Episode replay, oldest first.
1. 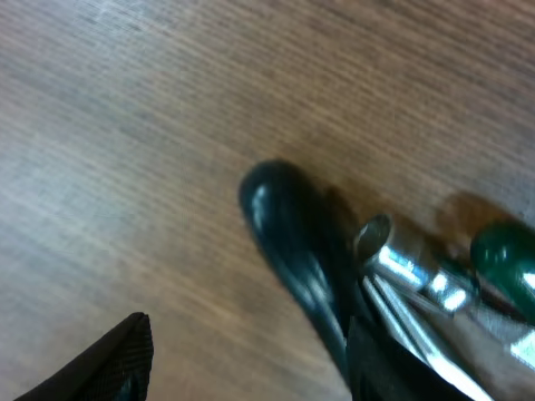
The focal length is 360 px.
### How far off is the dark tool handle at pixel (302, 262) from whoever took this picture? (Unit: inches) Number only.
4.1

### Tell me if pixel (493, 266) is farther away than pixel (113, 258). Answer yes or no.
No

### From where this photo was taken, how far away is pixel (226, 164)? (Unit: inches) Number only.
4.4

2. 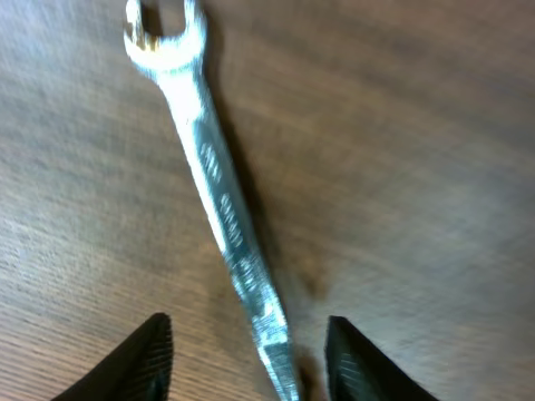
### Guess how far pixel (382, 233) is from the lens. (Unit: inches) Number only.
4.0

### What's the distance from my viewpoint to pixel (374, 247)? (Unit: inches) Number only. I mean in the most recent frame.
4.0

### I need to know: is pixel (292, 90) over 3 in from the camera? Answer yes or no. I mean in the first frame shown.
Yes

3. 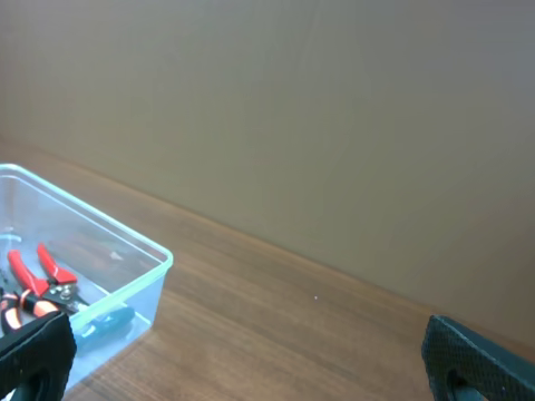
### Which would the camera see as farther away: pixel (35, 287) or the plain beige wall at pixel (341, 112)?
plain beige wall at pixel (341, 112)

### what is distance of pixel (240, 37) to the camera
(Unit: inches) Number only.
22.9

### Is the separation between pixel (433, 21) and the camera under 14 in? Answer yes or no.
No

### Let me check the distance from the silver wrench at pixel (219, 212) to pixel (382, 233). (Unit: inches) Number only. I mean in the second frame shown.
1.8

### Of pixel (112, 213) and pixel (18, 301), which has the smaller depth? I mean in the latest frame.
pixel (18, 301)

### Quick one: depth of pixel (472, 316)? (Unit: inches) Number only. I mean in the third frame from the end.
4.5

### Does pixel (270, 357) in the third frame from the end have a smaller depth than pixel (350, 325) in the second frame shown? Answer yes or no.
No

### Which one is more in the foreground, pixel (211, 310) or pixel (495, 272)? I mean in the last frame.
pixel (211, 310)

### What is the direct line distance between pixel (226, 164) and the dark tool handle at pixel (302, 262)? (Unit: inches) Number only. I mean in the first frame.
1.5

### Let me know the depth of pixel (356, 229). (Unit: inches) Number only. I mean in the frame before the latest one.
4.0

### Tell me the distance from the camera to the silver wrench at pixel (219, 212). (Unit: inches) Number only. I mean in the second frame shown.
3.7

